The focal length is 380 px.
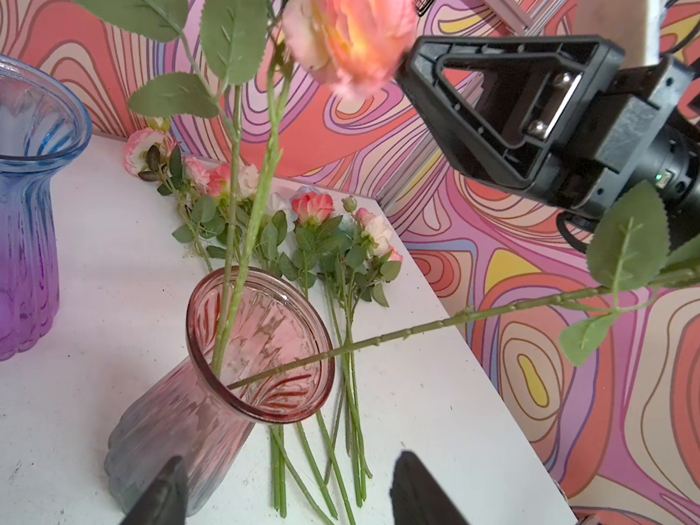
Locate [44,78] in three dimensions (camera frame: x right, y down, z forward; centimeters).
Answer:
(-20.7, -11.7, 22.6)

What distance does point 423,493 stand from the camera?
0.082 meters

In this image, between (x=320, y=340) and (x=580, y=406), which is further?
(x=580, y=406)

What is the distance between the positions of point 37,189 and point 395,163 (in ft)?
2.781

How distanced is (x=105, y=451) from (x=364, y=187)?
80.6 centimetres

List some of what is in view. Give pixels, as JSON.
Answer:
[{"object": "pink glass vase", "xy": [259, 347]}]

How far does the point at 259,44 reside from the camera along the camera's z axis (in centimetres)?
17.7

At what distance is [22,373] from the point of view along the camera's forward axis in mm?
296

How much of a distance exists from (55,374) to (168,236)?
0.751 ft

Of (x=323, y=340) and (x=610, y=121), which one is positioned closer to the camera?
(x=610, y=121)

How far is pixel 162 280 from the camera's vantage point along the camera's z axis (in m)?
0.450

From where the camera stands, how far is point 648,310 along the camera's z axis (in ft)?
2.269

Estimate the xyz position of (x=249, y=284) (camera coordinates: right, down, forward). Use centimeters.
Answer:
(-6.8, 1.4, 24.6)

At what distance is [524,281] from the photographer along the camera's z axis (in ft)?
2.692

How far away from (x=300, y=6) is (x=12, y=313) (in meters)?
0.301

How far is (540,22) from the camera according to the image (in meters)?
0.823

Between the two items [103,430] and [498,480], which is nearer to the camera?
[103,430]

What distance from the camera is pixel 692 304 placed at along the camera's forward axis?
65.7 centimetres
